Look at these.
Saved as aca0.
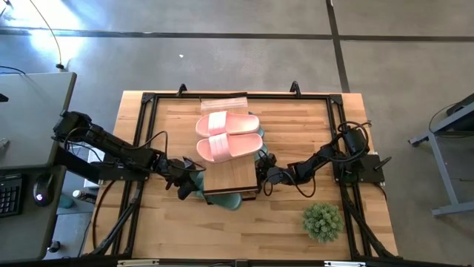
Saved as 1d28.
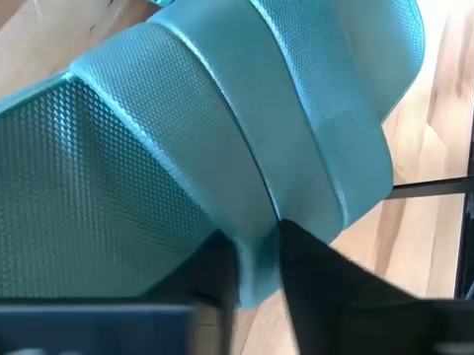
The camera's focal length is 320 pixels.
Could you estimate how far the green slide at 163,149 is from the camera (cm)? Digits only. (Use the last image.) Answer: 9
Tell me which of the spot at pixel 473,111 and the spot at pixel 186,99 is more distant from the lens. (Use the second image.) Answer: spot at pixel 473,111
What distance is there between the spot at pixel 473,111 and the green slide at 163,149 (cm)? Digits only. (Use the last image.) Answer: 40
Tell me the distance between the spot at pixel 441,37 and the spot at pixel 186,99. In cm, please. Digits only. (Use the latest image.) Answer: 34
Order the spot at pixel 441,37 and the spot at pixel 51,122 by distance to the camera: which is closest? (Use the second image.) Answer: spot at pixel 51,122
